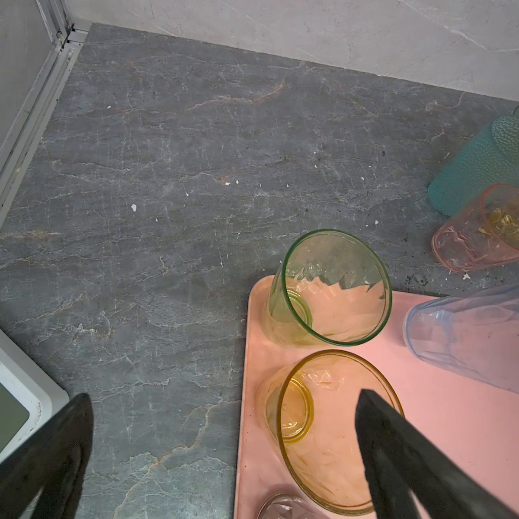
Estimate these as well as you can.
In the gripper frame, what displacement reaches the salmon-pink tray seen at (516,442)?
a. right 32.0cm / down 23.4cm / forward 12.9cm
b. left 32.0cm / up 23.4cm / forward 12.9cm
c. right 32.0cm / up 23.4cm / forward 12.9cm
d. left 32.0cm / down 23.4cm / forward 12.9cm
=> a. right 32.0cm / down 23.4cm / forward 12.9cm
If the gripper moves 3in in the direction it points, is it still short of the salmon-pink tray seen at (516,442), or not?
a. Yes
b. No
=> a. Yes
